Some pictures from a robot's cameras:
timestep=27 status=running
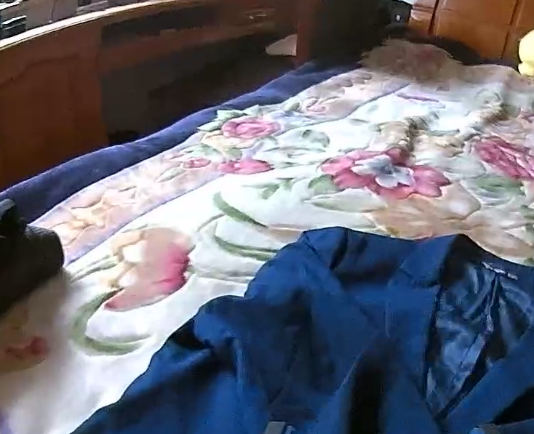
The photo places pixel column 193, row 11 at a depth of 1440 millimeters.
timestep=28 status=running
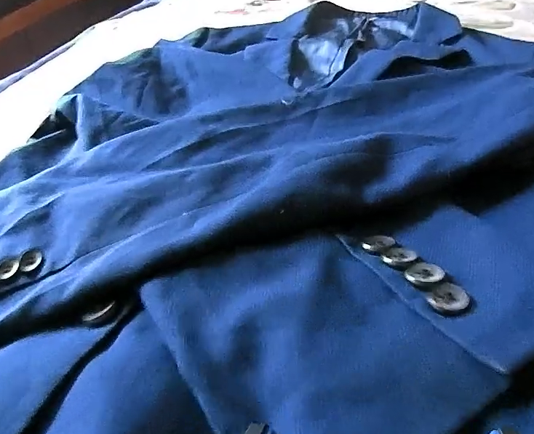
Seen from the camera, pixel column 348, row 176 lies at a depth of 211 millimeters.
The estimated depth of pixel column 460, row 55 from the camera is 369 millimeters.
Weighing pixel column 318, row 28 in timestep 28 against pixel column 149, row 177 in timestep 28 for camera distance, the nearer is pixel column 149, row 177 in timestep 28.
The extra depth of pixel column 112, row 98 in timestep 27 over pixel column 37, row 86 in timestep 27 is 264 millimeters.
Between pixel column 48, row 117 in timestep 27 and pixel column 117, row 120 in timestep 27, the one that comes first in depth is pixel column 48, row 117 in timestep 27.
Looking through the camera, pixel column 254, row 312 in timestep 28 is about 163 millimeters away.
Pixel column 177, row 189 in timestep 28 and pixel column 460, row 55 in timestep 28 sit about 288 millimeters from each other.
